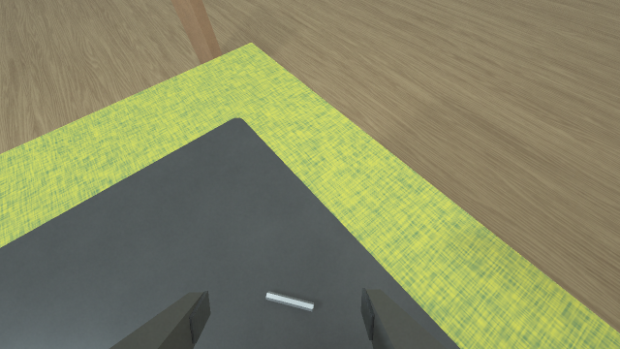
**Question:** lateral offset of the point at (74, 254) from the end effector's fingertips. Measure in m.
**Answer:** Left 0.233 meters

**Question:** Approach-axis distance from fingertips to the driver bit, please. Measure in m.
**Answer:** 0.088 meters

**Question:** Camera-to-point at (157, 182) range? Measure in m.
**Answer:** 0.295 meters

